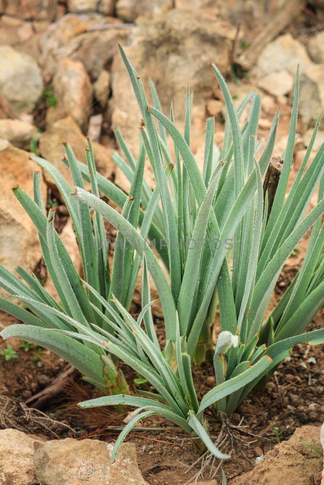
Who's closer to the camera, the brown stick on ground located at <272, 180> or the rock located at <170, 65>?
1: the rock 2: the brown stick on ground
2
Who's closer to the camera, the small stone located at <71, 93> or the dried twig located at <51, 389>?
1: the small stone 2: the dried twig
2
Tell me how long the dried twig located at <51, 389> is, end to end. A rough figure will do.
0.1 meters.
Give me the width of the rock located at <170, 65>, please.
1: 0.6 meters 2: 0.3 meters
2
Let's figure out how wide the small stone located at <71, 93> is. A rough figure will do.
0.1 meters.
